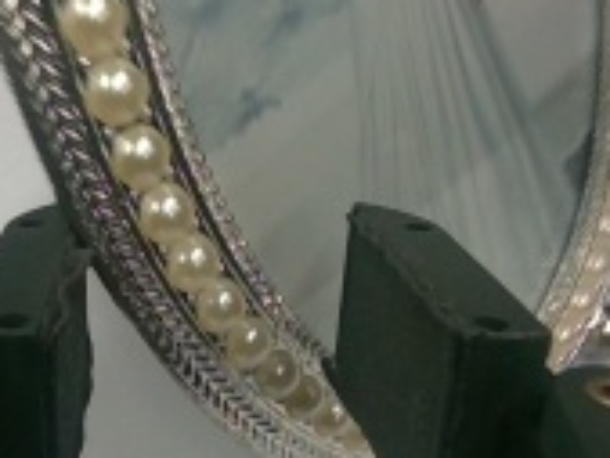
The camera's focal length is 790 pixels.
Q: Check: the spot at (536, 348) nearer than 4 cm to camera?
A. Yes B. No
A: B
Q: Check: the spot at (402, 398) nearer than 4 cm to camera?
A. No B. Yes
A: A
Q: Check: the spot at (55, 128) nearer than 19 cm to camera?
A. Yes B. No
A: A
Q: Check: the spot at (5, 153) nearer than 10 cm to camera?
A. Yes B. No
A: B
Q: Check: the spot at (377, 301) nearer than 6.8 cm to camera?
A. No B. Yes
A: A
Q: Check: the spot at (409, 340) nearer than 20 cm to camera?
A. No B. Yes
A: B
